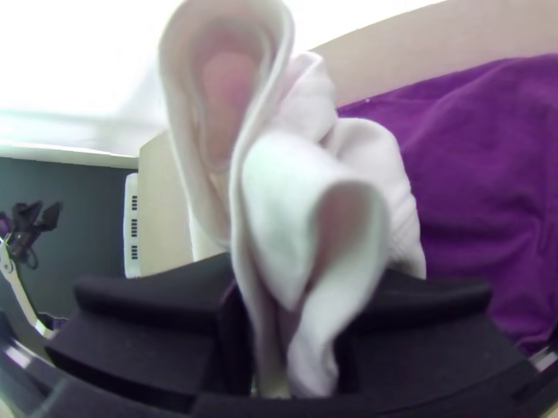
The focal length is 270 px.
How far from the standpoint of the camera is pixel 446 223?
13.1cm

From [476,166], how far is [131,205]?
1.454 metres

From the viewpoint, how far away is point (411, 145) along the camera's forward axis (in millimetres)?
144

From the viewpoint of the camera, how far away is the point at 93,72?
406 millimetres

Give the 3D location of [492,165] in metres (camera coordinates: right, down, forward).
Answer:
(0.116, -0.020, 0.109)

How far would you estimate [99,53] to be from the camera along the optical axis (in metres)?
0.346

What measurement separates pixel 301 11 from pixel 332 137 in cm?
28.9

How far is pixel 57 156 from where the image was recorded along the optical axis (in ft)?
3.771

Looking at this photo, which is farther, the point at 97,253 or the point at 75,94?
the point at 97,253

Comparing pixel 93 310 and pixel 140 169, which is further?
pixel 140 169

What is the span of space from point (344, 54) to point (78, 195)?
6.311ft

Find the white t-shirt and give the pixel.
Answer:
[299,210]

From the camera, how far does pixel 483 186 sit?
0.374 feet

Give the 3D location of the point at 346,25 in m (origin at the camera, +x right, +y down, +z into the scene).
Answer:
(0.072, -0.195, 0.230)

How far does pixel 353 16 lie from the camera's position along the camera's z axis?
0.729ft

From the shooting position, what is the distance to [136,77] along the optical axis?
463mm

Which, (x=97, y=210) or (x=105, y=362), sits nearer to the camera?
(x=105, y=362)

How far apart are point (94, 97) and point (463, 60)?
757mm
